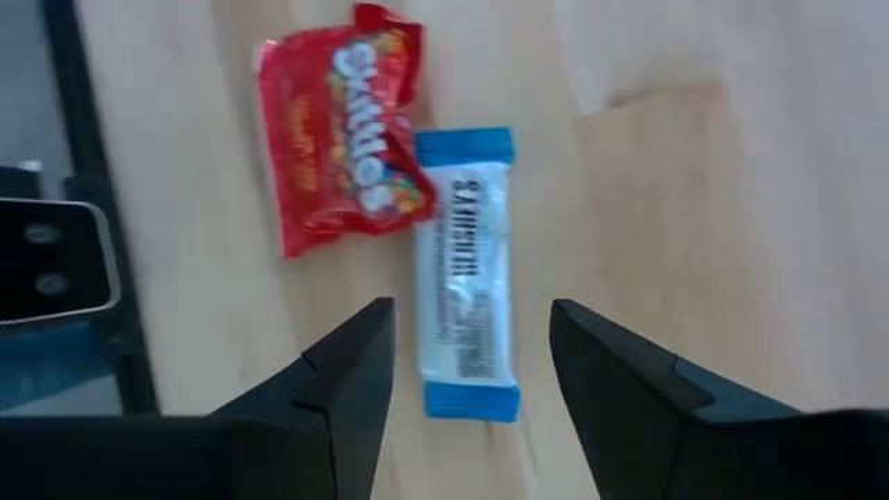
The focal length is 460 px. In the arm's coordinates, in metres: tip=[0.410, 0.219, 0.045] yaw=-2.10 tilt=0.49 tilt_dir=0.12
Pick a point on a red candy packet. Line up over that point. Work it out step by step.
Red candy packet: pixel (338, 71)
Going straight down, the gripper lands at: (510, 308)
Gap right in the image ≈ -0.058 m
Gap up in the image ≈ 0.079 m
Image right, in the arm's axes = (cos(yaw), sin(yaw)) = (cos(-2.10), sin(-2.10)) = (-0.505, -0.863)
Image up, in the arm's axes = (-sin(yaw), cos(yaw)) = (0.863, -0.505)
Move = gap right × image right + gap up × image up = -0.058 × (-0.505, -0.863) + 0.079 × (0.863, -0.505) = (0.097, 0.010) m
Target = tip + move = (0.410, 0.219) + (0.097, 0.010) = (0.507, 0.229) m
Length of the move = √(0.097² + 0.010²) = 0.098 m
Lined up before moving (within 0.02 m)? 0.098 ≥ 0.02, so no
